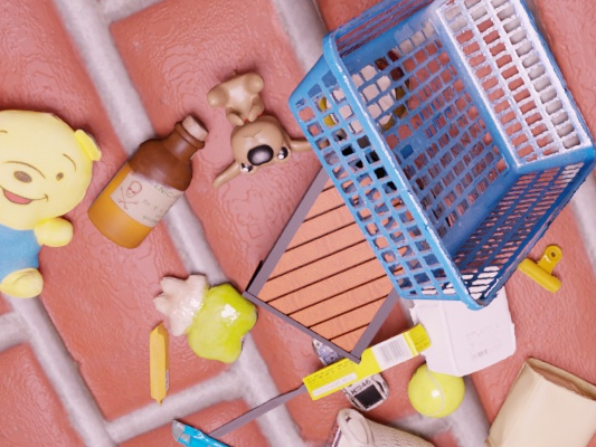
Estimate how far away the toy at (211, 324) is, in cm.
117.2
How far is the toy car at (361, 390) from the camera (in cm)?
118.7
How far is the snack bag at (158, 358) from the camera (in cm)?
120.2
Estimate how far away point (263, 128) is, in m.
1.026
